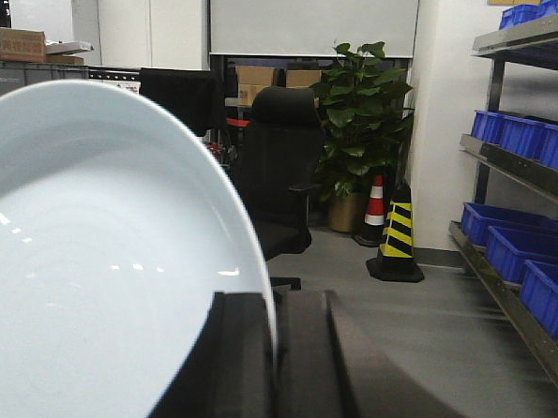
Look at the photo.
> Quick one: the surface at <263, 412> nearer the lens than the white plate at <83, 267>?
yes
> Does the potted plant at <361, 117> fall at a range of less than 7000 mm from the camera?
yes
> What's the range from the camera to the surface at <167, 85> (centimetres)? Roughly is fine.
250 cm
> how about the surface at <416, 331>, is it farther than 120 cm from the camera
yes
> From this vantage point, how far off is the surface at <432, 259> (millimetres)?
2933 mm
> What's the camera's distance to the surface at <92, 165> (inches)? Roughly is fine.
7 in
